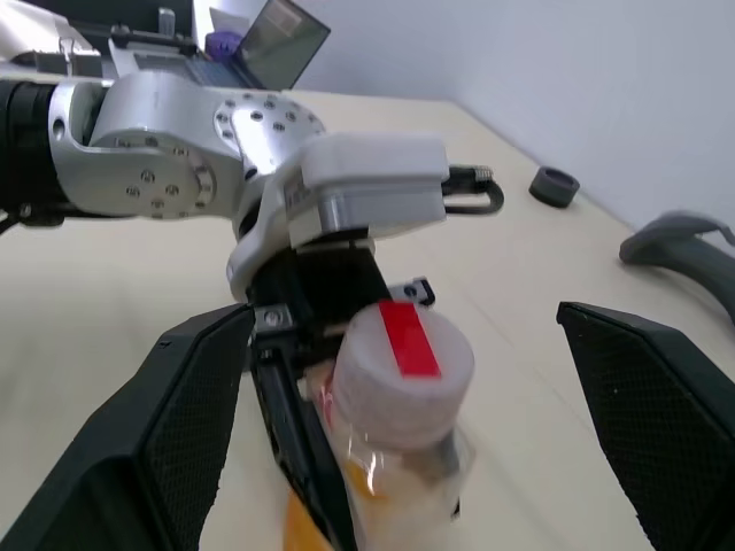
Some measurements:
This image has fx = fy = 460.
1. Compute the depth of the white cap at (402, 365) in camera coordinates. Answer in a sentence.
The white cap at (402, 365) has a depth from the camera of 4.9 inches.
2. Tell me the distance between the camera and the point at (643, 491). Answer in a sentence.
The picture puts the point at (643, 491) at a depth of 2.9 inches.
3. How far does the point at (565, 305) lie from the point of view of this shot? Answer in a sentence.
Measured from the camera, the point at (565, 305) is 4.0 inches away.
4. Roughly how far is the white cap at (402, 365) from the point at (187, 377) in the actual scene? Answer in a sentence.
The vector from the white cap at (402, 365) to the point at (187, 377) has a length of 2.6 inches.
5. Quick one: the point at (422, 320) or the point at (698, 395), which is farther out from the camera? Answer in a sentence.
Measured from the camera, the farther of the point at (698, 395) and the point at (422, 320) is the point at (422, 320).
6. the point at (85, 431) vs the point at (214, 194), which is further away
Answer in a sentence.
Between the point at (85, 431) and the point at (214, 194), the greater distance from the camera belongs to the point at (214, 194).
